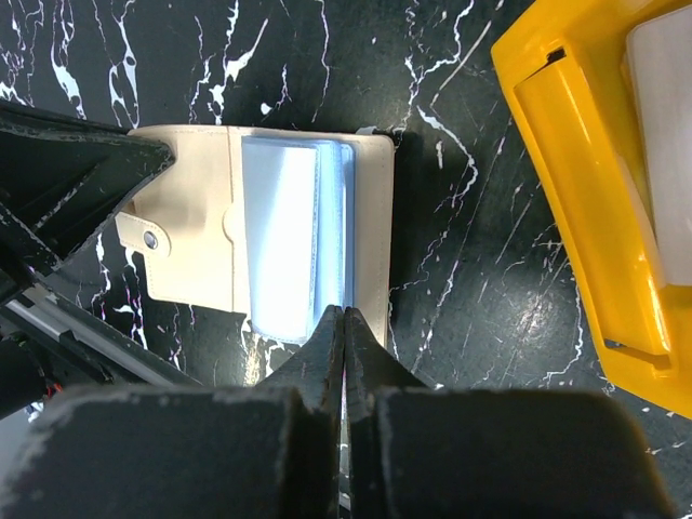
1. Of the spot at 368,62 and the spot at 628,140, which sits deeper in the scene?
spot at 368,62
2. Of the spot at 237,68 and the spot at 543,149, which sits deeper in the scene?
spot at 237,68
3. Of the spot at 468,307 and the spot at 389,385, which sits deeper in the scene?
spot at 468,307
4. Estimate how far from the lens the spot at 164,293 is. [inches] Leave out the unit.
10.1
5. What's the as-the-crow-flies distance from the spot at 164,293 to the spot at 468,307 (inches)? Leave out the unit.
7.0
